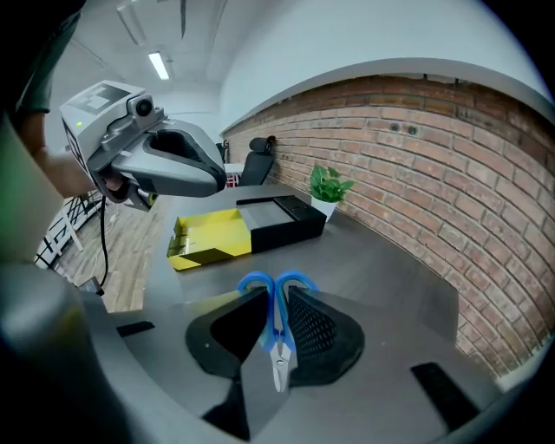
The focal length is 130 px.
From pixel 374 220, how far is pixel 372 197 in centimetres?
9.5

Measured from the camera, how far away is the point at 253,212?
383 millimetres

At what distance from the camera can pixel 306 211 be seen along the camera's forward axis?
39.0 centimetres

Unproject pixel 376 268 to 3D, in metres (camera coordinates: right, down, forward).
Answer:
(0.267, 0.129, 0.289)

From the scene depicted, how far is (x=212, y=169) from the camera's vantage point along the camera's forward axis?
0.10 meters

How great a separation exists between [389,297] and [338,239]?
22.0 cm

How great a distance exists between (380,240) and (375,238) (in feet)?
0.06

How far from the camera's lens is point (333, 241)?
0.39 meters

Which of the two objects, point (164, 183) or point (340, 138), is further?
point (340, 138)

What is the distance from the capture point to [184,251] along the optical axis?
0.29m

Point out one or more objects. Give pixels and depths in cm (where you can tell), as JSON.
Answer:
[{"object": "box", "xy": [212, 236], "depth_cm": 35.4}, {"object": "grey tabletop", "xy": [389, 260], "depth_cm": 31.3}, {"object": "scissors", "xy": [279, 351]}]

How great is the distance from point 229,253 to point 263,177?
0.78 m

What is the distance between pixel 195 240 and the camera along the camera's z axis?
329 millimetres

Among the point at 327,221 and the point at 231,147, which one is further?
the point at 231,147

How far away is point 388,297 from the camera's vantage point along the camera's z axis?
0.21m

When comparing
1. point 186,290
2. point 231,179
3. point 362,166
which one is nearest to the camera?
point 186,290

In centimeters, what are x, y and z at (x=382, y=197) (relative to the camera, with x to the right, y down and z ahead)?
(40.3, -8.7, 41.4)

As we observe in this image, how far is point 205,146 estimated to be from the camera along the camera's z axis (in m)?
0.10
